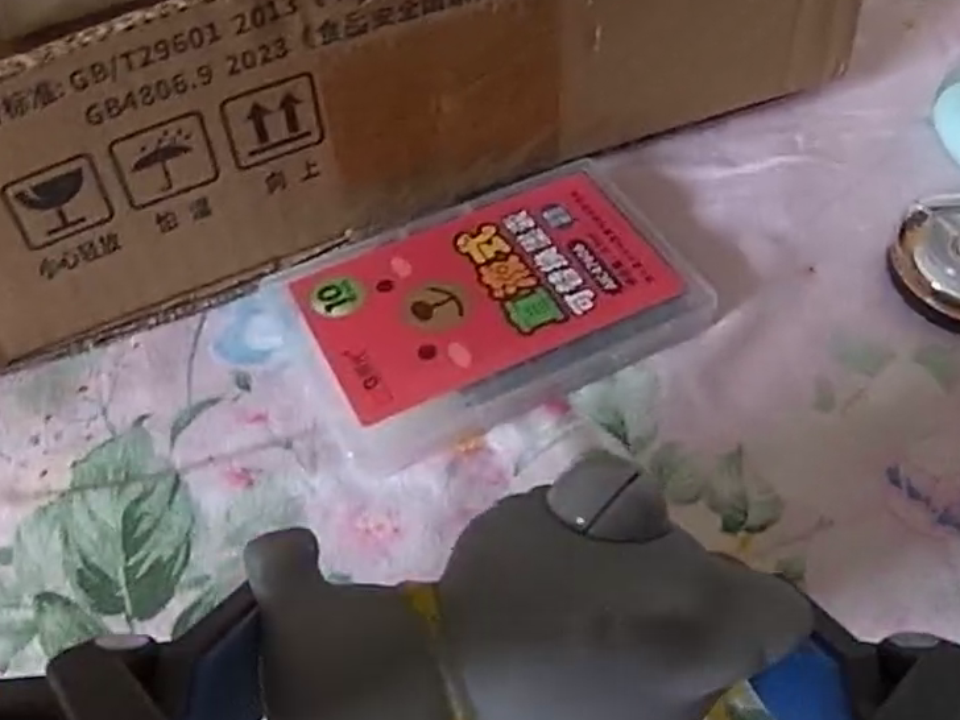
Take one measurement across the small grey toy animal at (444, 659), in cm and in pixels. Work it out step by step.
True span ≈ 6.8 cm
Edges: (264, 704), (779, 578)
Span in the image = sqrt((779 - 264)^2 + (704 - 578)^2) = 530 px
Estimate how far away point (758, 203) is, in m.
0.244
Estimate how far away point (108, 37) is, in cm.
16.3
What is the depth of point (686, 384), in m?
0.209
